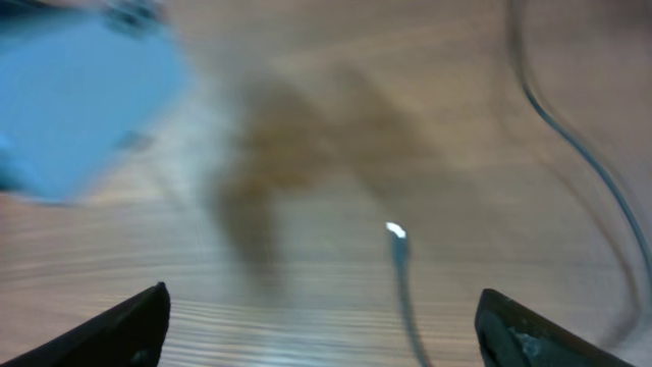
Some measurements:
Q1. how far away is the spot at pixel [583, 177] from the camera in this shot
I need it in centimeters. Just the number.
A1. 26.8

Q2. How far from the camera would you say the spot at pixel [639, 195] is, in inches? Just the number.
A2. 10.0

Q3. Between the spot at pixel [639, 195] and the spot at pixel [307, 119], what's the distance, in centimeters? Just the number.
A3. 29.1

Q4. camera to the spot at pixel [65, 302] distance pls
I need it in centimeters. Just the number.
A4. 44.0

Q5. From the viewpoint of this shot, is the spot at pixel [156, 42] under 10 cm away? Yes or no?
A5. no

